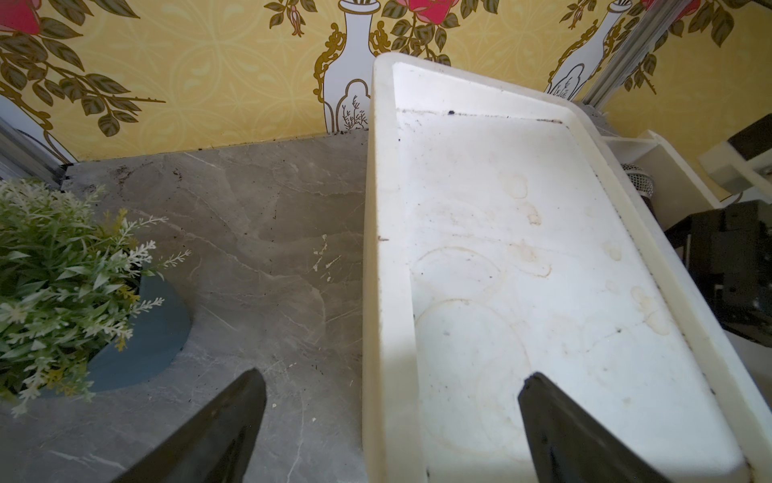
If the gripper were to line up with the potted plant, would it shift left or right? Looks like left.
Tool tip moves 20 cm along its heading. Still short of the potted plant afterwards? No.
